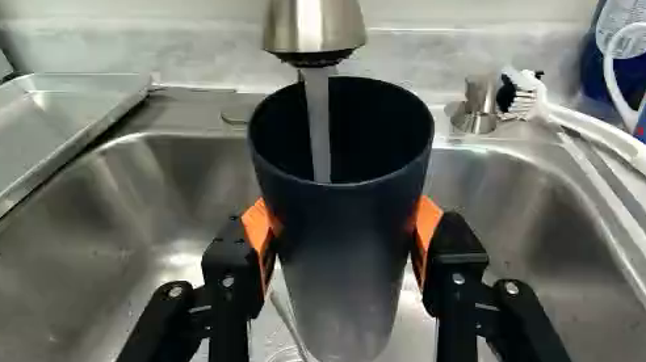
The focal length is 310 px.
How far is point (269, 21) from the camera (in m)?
0.147
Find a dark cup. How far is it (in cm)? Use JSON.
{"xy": [344, 230], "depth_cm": 10.9}
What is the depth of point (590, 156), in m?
0.325
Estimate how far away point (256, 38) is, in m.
0.441
